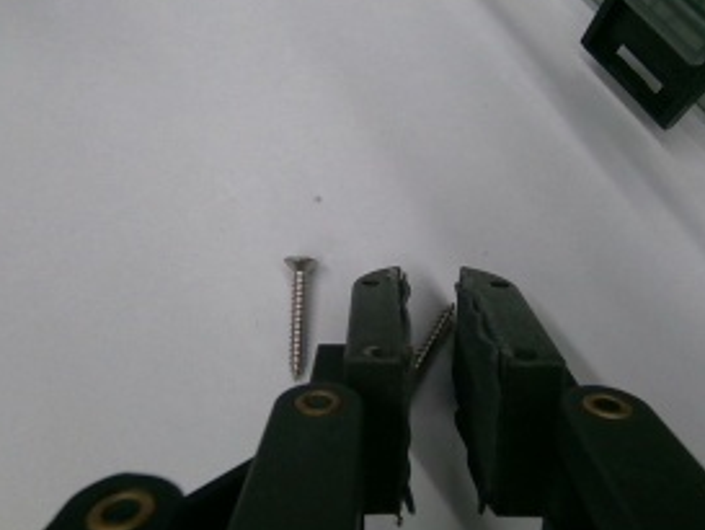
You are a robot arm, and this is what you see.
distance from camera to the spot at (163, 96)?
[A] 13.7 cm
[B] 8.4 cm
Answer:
A
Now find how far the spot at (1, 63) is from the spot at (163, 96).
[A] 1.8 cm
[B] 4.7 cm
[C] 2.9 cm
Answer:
B
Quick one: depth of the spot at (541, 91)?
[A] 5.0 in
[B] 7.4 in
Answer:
A
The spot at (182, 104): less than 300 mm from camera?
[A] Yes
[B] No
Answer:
A
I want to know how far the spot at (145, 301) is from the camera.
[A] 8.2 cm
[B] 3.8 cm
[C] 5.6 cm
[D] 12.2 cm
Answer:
D
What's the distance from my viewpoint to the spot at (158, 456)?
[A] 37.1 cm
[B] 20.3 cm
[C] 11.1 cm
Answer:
C
